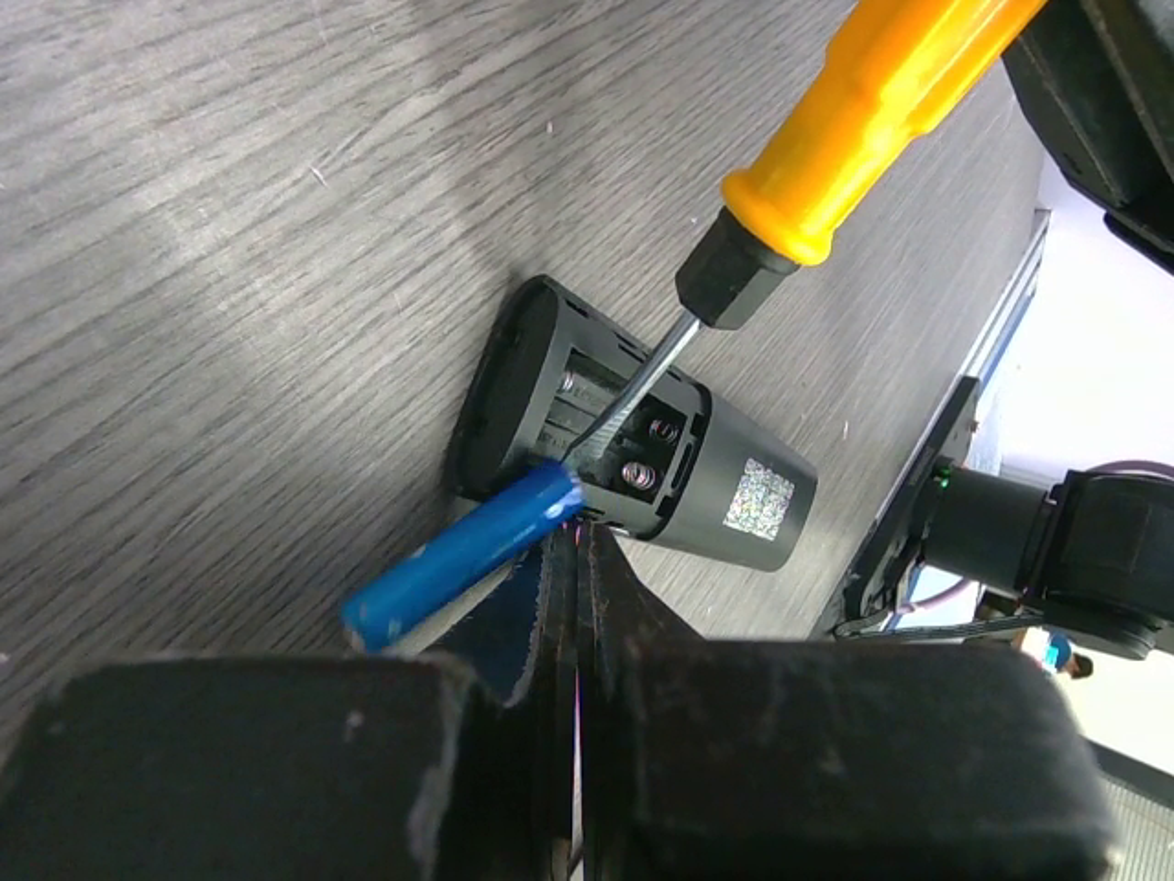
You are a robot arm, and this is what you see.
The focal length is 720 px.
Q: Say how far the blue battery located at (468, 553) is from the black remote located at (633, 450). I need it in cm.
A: 5.0 centimetres
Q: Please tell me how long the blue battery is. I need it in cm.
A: 4.3 centimetres
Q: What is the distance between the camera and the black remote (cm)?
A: 15.1 centimetres
